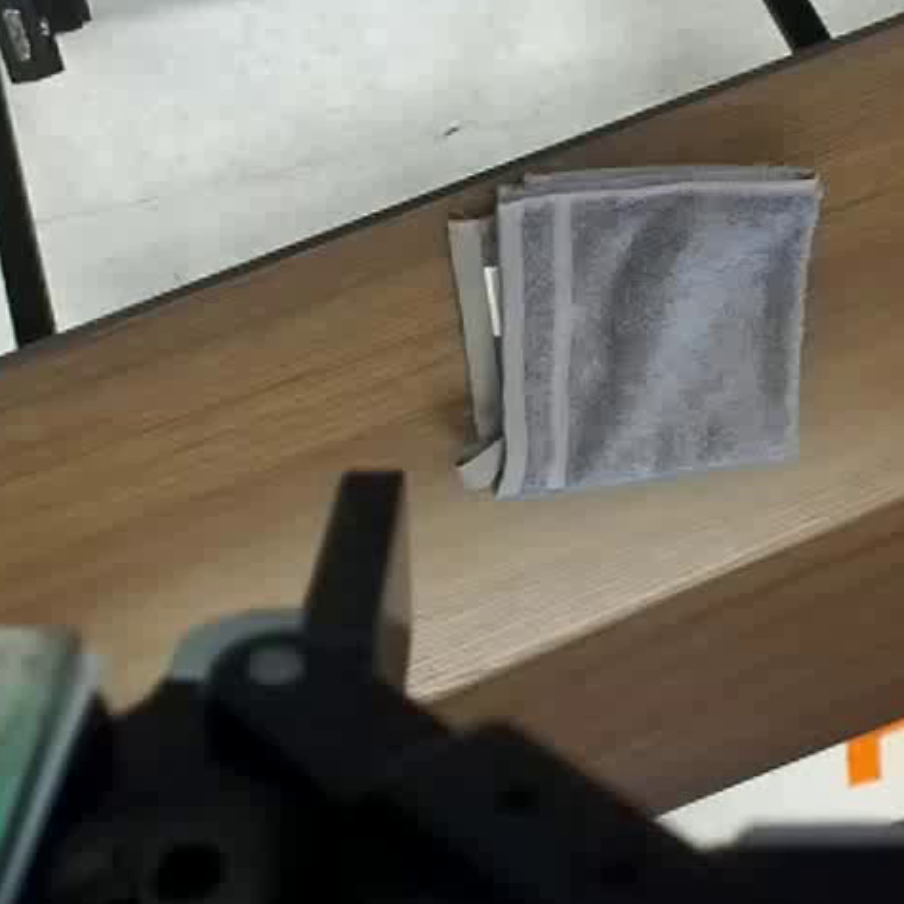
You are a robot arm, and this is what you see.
Guess how far the grey terry cloth near <653, 256> is from the lens. [cm]
Answer: 74.1
Determine the physical width of the grey terry cloth near <653, 256>. [cm]
Answer: 18.3
